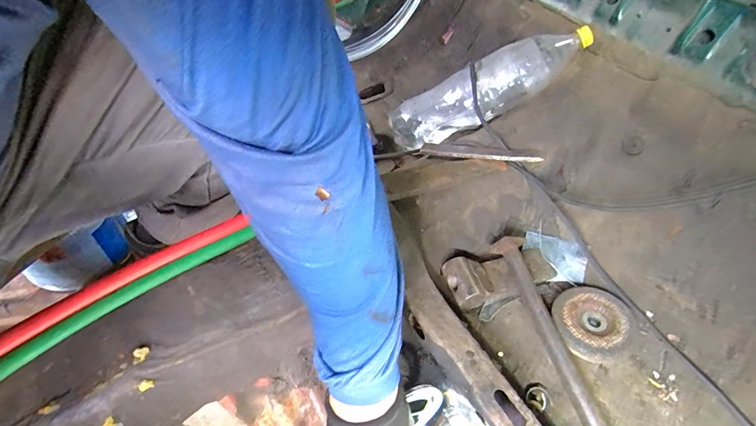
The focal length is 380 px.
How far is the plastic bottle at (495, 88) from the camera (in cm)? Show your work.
Edges: (394, 139), (590, 31)
Actual span ≈ 37.4 cm
Apparent span = √((590 - 394)² + (139 - 31)²) = 224 px
Distance from the camera = focal length × actual span / apparent span = 380 × 37.4 / 224 = 63.4 cm
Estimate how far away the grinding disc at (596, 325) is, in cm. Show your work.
Edges: (551, 316), (631, 316)
Actual span ≈ 10.0 cm
Apparent span = 631 - 551 = 80 px
Distance from the camera = focal length × actual span / apparent span = 380 × 10.0 / 80 = 47.5 cm
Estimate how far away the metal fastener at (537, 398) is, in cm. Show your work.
Edges: (539, 385), (539, 411)
Actual span ≈ 3.0 cm
Apparent span = 411 - 385 = 26 px
Distance from the camera = focal length × actual span / apparent span = 380 × 3.0 / 26 = 43.8 cm
